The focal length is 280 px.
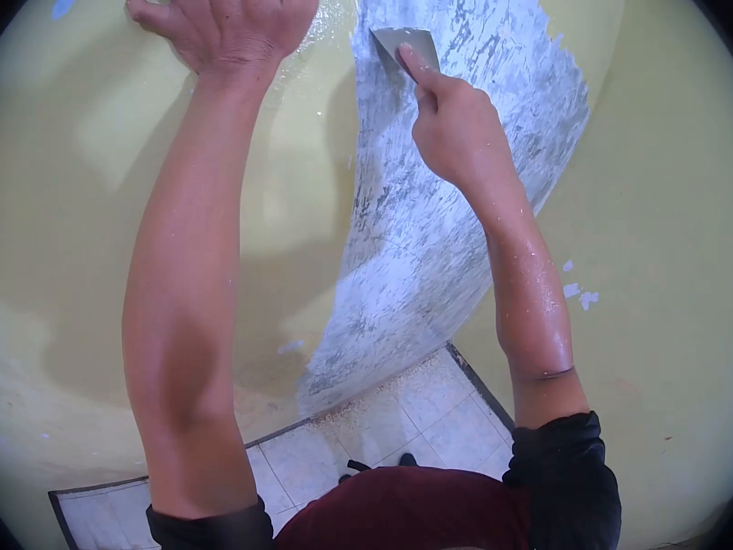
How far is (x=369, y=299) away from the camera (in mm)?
621

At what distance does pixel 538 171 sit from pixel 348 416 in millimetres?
1355

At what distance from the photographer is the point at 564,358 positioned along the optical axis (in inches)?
9.46

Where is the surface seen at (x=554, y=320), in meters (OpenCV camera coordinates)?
(0.187, 0.044, 0.231)

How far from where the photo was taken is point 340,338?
69.5 centimetres

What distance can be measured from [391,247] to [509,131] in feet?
1.065

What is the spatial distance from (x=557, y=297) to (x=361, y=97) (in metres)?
0.285

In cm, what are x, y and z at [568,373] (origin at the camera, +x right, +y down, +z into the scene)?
(22.6, 10.9, 23.9)

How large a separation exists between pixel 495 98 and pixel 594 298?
2.746 feet

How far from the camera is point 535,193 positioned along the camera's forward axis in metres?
0.707

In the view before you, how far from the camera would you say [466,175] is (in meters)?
0.190

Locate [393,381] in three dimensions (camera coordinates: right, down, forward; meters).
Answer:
(0.155, 0.599, 1.506)

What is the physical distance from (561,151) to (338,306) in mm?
746

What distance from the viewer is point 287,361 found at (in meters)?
0.626

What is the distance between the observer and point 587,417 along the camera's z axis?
19.4 centimetres

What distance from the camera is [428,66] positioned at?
196 mm

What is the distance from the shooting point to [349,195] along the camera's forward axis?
352mm
